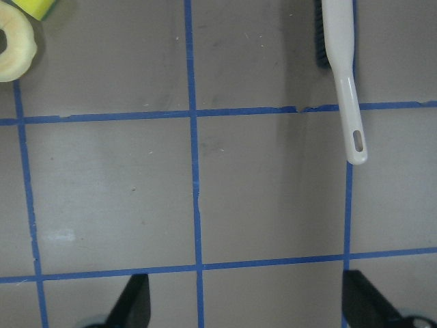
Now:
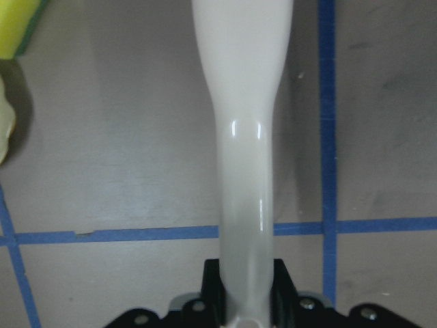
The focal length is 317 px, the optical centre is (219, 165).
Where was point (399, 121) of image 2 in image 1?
[220, 61]
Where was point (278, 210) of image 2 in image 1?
[168, 103]
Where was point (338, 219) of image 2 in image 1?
[196, 108]
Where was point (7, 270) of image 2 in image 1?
[15, 140]
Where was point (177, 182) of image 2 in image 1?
[117, 88]
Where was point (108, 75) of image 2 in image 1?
[85, 32]
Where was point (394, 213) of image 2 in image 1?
[222, 106]
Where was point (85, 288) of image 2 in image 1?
[61, 151]
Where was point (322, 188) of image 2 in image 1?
[188, 92]
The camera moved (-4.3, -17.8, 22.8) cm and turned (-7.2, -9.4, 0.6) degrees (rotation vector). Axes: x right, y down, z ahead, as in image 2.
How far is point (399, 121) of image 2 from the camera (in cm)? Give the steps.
Match in image 1: (220, 61)
Lens distortion: small
Without the rotation = (220, 61) rotated by (7.2, 9.4, -0.6) degrees = (273, 12)
Disparity in x = 273 − 399 = -126 px
Pixels from centre = 273 − 219 = 54 px
Depth = (focal length × move right − pixels from centre × move ahead) ÷ disparity = (317 × (-4.3) − 54 × 22.8) ÷ (-126) = (-1363.1 − 1231.2) ÷ (-126) = -2594.3 ÷ (-126) = 20.6 cm
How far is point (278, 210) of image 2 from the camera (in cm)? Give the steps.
Match in image 1: (168, 103)
Lens distortion: small
Without the rotation = (168, 103) rotated by (7.2, 9.4, -0.6) degrees = (219, 62)
Disparity in y = 62 − 210 = -148 px
Pixels from centre = 62 − 165 = -103 px
Depth = (focal length × move down − pixels from centre × move ahead) ÷ disparity = (317 × (-17.8) − (-103) × 22.8) ÷ (-148) = (-5642.6 − (-2348.4)) ÷ (-148) = -3294.2 ÷ (-148) = 22.3 cm
